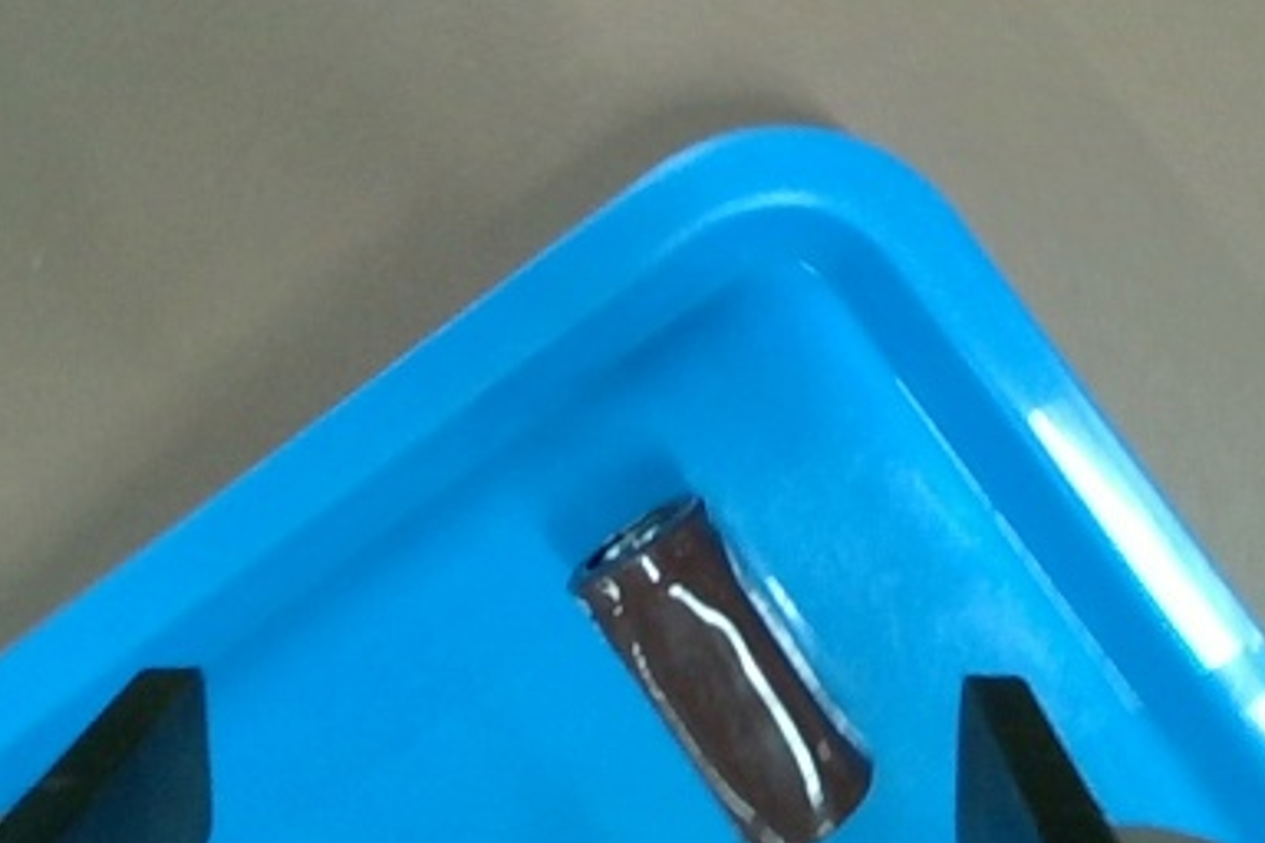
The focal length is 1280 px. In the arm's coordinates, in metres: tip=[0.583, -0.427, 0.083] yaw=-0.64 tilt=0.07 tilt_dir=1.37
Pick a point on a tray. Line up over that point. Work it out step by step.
Tray: at (360, 778)
Spot straight below the gripper: (616, 601)
Gap right in the image ~ -0.054 m
Gap up in the image ~ -0.044 m
Image right, in the arm's axes = (cos(yaw), sin(yaw)) = (cos(-0.64), sin(-0.64)) = (0.802, -0.597)
Image up, in the arm's axes = (-sin(yaw), cos(yaw)) = (0.597, 0.802)
Move = gap right * image right + gap up * image up = -0.054 * (0.802, -0.597) + (-0.044) * (0.597, 0.802) = (-0.070, -0.003) m
New position = tip + move = (0.583, -0.427) + (-0.070, -0.003) = (0.513, -0.430) m
Length of the move = sqrt((-0.070)**2 + (-0.003)**2) = 0.070 m
Already lined up (within 0.02 m)? 0.070 >= 0.02, so no
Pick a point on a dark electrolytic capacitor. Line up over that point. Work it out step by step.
Dark electrolytic capacitor: at (719, 673)
Spot straight below the gripper: (616, 601)
Gap right in the image ~ 0.018 m
Gap up in the image ~ -0.013 m
Image right, in the arm's axes = (cos(yaw), sin(yaw)) = (cos(-0.64), sin(-0.64)) = (0.802, -0.597)
Image up, in the arm's axes = (-sin(yaw), cos(yaw)) = (0.597, 0.802)
Move = gap right * image right + gap up * image up = 0.018 * (0.802, -0.597) + (-0.013) * (0.597, 0.802) = (0.007, -0.021) m
New position = tip + move = (0.583, -0.427) + (0.007, -0.021) = (0.590, -0.448) m
Length of the move = sqrt(0.007**2 + (-0.021)**2) = 0.022 m
Already lined up (within 0.02 m)? 0.022 >= 0.02, so no
